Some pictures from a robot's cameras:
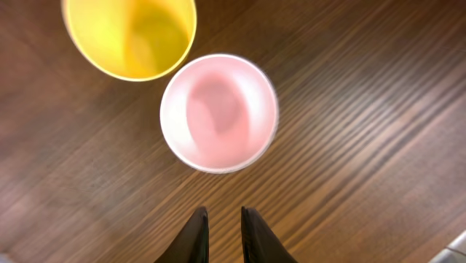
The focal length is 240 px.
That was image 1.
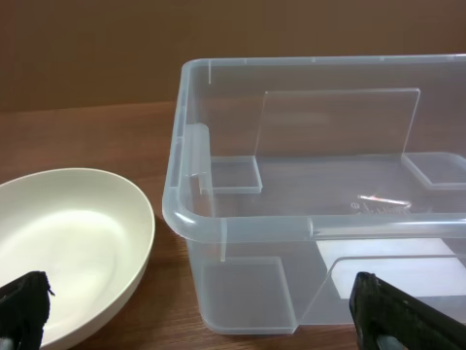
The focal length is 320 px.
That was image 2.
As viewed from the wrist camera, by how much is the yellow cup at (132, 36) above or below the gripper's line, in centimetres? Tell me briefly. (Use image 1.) 6.0 centimeters up relative to the gripper axis.
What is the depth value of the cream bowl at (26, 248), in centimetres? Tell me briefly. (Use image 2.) Looks like 31.2 centimeters.
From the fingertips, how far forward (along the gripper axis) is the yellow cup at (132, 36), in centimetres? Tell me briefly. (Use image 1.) 15.9 centimeters in the pointing direction.
